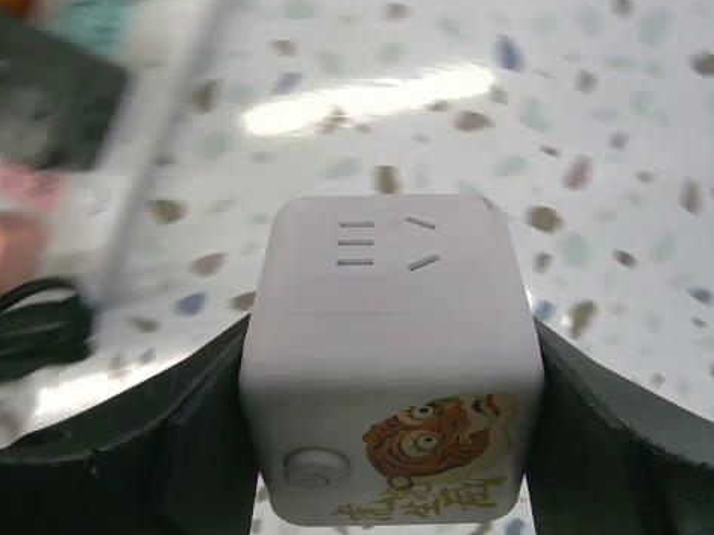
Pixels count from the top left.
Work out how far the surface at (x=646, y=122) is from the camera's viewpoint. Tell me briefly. The surface at (x=646, y=122) has a depth from the camera of 14 in.
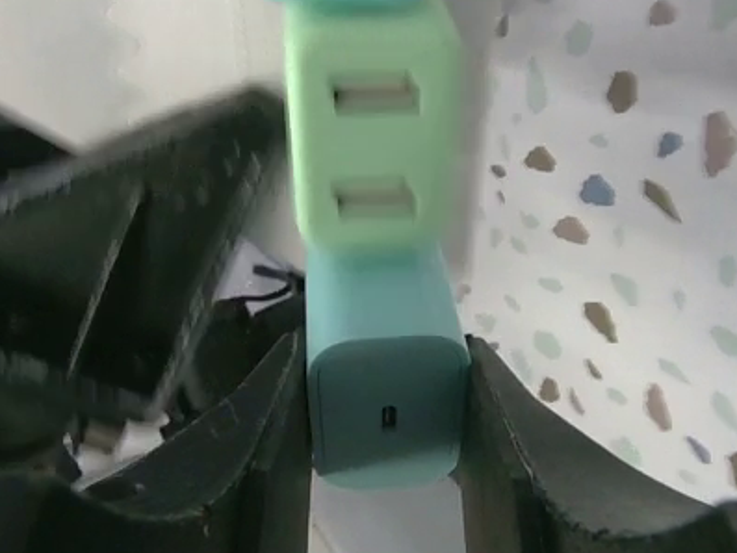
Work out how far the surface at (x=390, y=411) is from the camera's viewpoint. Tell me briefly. The surface at (x=390, y=411) has a depth from the camera of 5 in.
